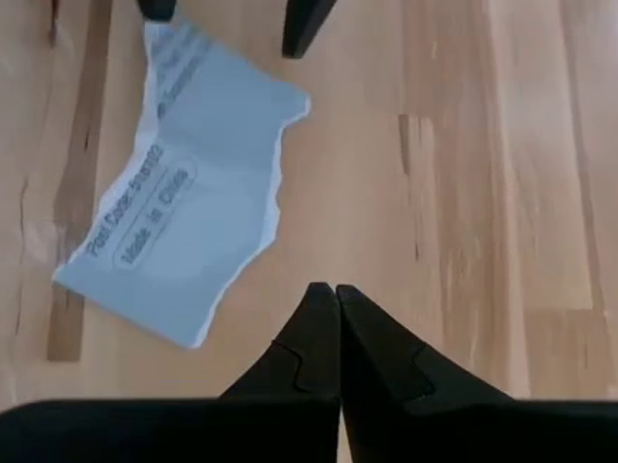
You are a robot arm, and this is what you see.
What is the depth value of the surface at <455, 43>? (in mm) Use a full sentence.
In camera coordinates, the surface at <455, 43> has a depth of 221mm.
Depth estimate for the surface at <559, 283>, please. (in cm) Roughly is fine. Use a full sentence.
The z-distance from the camera to the surface at <559, 283> is 22cm.
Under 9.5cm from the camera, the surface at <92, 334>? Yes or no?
No.
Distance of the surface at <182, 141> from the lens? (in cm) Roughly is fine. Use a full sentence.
The surface at <182, 141> appears at a camera distance of 16cm.
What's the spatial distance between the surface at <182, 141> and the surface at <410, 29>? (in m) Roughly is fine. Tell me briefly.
Straight-line distance, the surface at <182, 141> to the surface at <410, 29>: 0.12m.
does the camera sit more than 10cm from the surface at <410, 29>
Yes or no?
Yes.
